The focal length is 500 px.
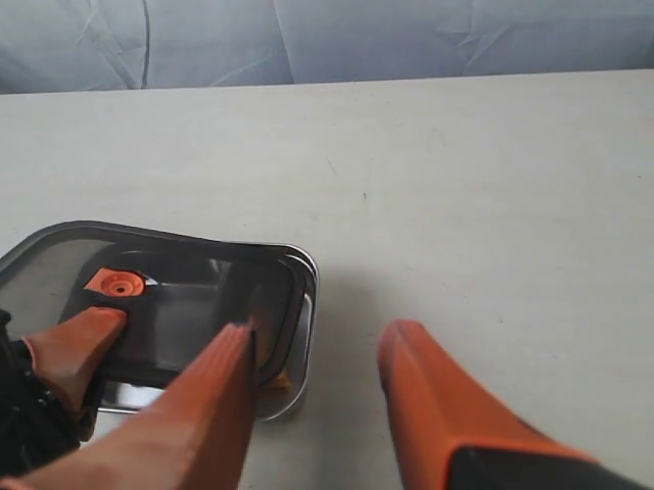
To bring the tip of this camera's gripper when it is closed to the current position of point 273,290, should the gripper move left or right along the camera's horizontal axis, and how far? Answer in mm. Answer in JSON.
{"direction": "left", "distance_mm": 42}

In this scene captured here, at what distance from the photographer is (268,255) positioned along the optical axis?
43.3cm

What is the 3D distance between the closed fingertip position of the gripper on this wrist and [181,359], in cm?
29.5

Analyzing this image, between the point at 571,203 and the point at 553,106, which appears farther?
the point at 553,106

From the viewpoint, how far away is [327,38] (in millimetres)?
686

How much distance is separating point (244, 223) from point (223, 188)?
57mm

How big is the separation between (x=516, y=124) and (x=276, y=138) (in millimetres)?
274

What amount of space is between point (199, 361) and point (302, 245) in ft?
1.382

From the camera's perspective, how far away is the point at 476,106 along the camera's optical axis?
1.928 feet

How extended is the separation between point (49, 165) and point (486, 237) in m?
0.518

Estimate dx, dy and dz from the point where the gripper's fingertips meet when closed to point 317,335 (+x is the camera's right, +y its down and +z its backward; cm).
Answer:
(-0.7, 6.9, -33.9)

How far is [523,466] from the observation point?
0.065 metres

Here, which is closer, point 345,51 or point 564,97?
point 564,97

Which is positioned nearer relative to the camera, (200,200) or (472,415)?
(472,415)

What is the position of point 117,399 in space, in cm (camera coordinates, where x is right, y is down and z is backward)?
(-16.0, 13.5, -39.1)

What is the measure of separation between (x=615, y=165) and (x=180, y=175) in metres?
0.470

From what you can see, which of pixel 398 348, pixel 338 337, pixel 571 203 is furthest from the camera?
pixel 571 203

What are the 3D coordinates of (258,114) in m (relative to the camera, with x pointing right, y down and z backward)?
(-0.083, -0.136, -0.625)

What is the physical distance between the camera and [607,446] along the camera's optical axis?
383 millimetres

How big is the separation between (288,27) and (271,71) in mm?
82

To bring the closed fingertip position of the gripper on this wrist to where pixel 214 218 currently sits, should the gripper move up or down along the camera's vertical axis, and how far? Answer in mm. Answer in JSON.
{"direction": "up", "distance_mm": 38}

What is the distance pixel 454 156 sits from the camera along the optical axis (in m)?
0.552

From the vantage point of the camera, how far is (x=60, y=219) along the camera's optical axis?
1.873 ft

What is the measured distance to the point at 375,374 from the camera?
0.434 metres

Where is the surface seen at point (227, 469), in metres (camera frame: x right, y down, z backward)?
(-0.018, 0.045, -0.092)

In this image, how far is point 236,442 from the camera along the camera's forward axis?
0.100m

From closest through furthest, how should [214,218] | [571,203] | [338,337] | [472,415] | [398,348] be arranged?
[472,415]
[398,348]
[338,337]
[571,203]
[214,218]
